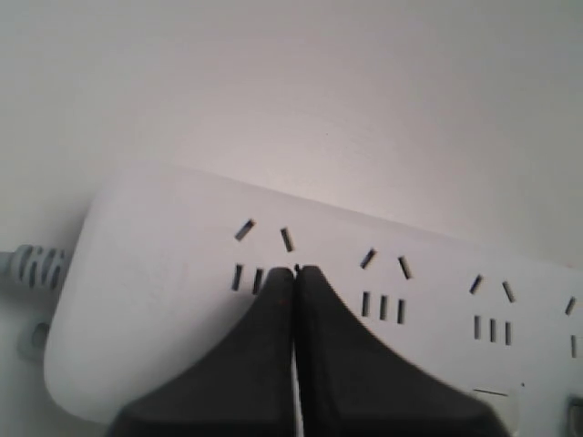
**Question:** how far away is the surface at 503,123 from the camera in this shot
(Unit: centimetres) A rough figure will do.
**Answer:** 24 cm

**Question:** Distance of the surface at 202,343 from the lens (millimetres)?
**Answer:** 118 mm

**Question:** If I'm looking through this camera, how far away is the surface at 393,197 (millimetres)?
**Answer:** 196 mm

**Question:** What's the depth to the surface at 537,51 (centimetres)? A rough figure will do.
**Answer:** 27 cm

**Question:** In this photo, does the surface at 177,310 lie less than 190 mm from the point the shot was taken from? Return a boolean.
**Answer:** True

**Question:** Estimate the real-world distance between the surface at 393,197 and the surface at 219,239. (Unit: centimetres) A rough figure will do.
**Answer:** 10 cm

